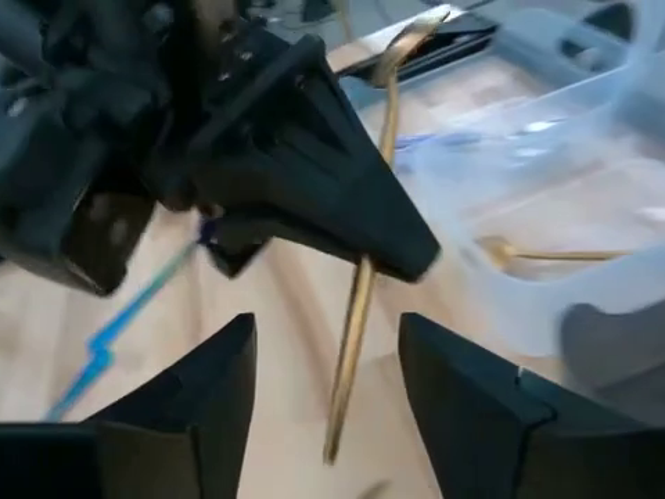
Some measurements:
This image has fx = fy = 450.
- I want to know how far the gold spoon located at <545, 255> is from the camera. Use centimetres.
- It's roughly 32.4 centimetres from the lens.
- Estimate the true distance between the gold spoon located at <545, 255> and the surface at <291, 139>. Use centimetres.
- They're about 24.1 centimetres apart.
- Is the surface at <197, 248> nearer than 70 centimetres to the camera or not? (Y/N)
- Y
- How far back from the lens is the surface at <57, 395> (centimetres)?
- The camera is 34.0 centimetres from the surface at <57, 395>.
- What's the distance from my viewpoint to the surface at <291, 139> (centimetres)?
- Around 14.8 centimetres.
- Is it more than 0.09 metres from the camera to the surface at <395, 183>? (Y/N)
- Y
